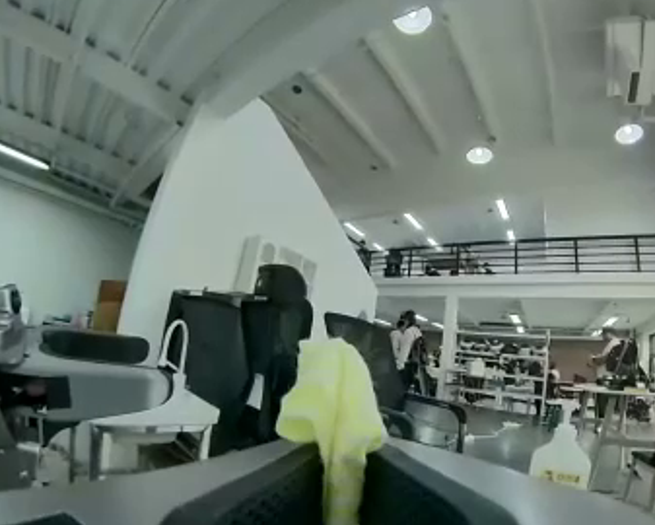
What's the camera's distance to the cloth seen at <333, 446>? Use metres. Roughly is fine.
About 0.09 metres
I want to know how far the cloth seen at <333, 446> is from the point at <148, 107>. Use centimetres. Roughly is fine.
About 281 centimetres
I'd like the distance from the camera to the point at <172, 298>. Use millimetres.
About 1788 millimetres
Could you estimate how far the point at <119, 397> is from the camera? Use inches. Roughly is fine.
About 6 inches
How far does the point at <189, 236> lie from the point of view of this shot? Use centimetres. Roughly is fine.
About 193 centimetres
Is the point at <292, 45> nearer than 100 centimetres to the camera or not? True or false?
False
